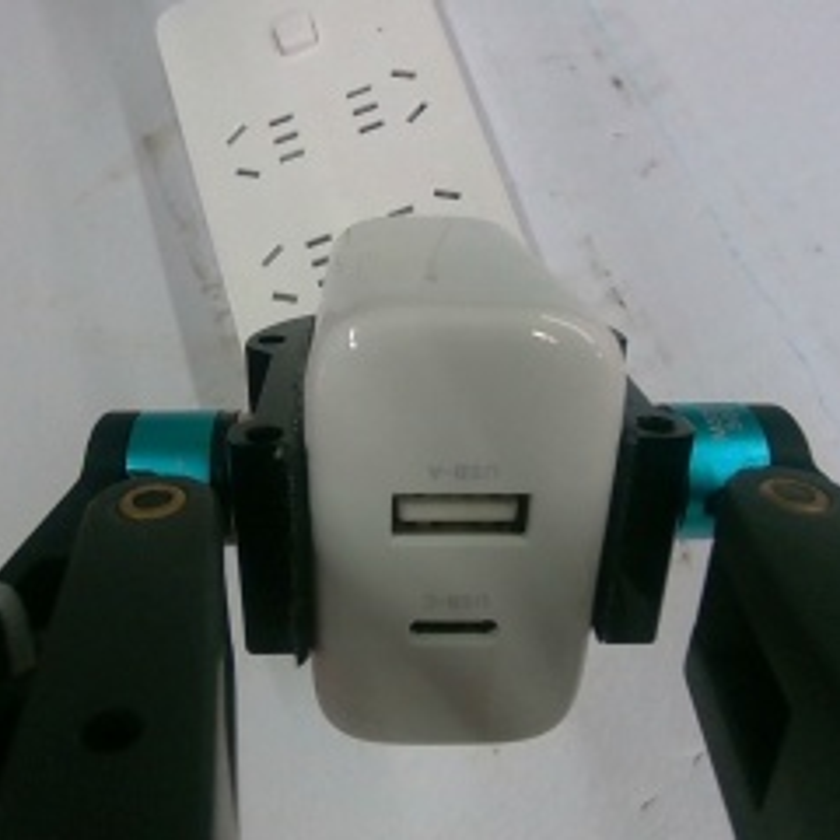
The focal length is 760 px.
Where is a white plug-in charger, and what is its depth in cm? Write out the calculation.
Position in the image: (463, 369)
Edge pixels: (309, 479), (610, 479)
Size in pixels = 610 - 309 = 301 px
Real size ≈ 3.3 cm
Distance from the camera = focal length * real size / size in pixels = 760 * 3.3 / 301 = 8.3 cm
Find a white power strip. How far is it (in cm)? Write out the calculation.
Position in the image: (327, 117)
Edge pixels: (199, 176), (461, 80)
Size in pixels = sqrt((461 - 199)^2 + (176 - 80)^2) = 279 px
Real size ≈ 8.4 cm
Distance from the camera = focal length * real size / size in pixels = 760 * 8.4 / 279 = 22.9 cm
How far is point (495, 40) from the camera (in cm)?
25.7
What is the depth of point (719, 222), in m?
0.235
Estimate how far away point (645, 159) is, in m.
0.242
